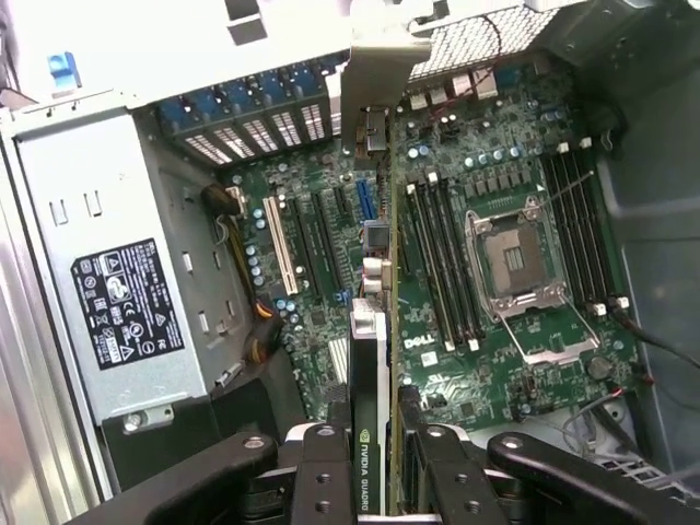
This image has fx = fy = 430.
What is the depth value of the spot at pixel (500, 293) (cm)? 38.2
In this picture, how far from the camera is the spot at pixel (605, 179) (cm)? 37.9
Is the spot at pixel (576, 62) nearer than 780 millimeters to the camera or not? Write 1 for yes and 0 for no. 1
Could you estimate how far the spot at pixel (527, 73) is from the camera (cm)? 37.2
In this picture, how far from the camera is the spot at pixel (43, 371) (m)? 0.409
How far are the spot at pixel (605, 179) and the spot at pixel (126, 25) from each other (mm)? 460
